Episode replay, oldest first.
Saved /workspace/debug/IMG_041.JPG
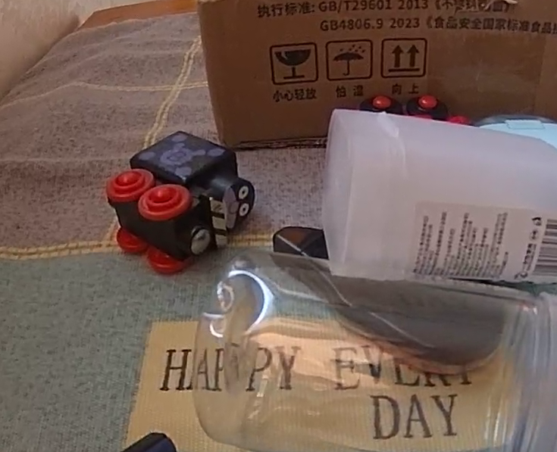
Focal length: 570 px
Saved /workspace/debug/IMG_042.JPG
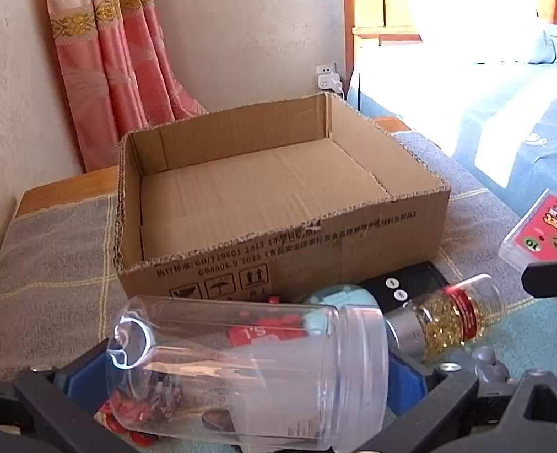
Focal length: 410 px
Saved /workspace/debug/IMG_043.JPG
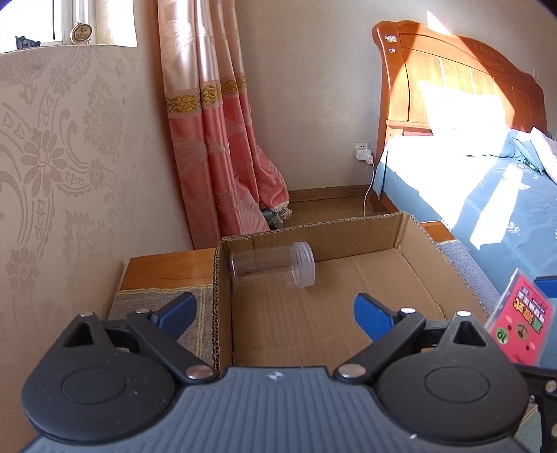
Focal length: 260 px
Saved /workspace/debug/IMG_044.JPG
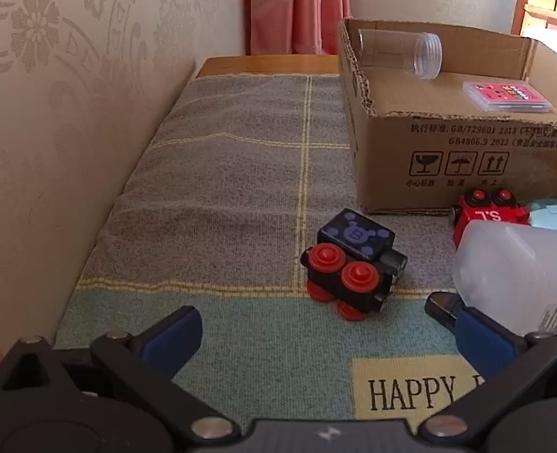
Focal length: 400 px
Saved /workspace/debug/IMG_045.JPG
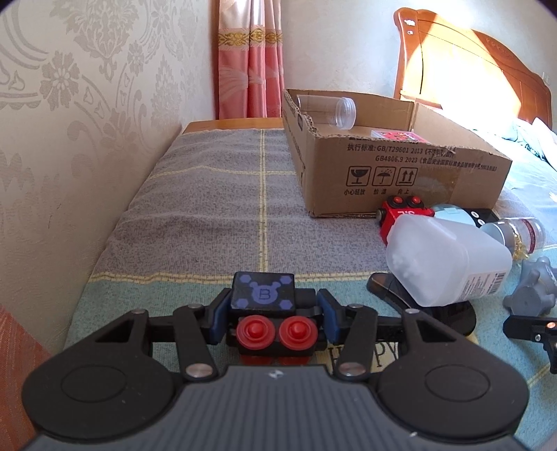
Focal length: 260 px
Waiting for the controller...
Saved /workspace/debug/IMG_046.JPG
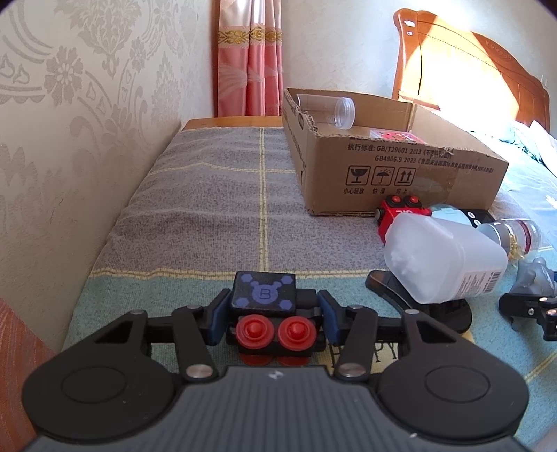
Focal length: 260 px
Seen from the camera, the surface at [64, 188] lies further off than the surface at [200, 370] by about 8.0cm.
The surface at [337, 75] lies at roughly 124.5cm from the camera.
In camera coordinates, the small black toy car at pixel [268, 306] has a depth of 12.7cm.
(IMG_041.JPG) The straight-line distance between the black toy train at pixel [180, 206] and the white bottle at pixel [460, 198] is 9.7cm.
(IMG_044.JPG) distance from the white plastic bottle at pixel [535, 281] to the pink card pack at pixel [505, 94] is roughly 28.9cm
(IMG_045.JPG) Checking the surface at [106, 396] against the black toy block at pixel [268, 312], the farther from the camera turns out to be the black toy block at pixel [268, 312].
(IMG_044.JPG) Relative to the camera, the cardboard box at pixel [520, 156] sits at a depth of 22.4cm.
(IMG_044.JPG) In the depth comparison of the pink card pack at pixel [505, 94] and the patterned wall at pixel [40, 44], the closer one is the patterned wall.
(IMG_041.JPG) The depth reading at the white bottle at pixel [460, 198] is 15.2cm.
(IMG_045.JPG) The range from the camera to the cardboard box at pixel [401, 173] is 20.1cm.
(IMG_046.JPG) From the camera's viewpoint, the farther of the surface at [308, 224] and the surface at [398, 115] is the surface at [398, 115].
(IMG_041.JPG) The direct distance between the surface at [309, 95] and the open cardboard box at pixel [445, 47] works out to 6.5cm.
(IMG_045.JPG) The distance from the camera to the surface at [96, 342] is 6.3cm.
